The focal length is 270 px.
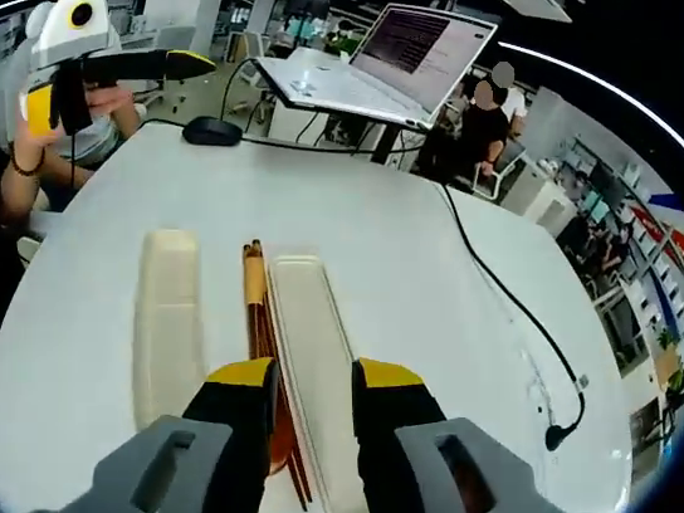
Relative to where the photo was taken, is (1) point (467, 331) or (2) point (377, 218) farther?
(2) point (377, 218)

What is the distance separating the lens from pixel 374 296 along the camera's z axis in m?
0.263

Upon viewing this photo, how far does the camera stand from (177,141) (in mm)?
330

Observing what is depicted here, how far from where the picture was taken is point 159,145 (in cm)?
30.8

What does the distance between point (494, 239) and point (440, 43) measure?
15.33 inches

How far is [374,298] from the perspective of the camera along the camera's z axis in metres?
0.260

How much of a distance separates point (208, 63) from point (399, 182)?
15.04 inches

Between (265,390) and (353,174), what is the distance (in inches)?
15.57

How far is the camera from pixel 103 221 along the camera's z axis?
191 millimetres

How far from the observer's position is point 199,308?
0.185 m

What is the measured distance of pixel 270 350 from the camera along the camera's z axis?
18.6cm

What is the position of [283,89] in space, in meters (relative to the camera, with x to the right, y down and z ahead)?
(-0.074, -0.223, 0.299)

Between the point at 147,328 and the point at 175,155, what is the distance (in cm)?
26.6

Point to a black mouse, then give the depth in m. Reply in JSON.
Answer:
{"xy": [213, 131], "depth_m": 0.338}

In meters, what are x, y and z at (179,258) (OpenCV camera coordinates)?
(-0.144, 0.004, 0.205)

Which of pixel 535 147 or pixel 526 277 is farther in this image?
pixel 535 147

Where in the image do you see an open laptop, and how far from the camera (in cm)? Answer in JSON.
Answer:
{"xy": [369, 66], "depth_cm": 48.7}

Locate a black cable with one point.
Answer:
[508,297]

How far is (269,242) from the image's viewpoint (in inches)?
10.29
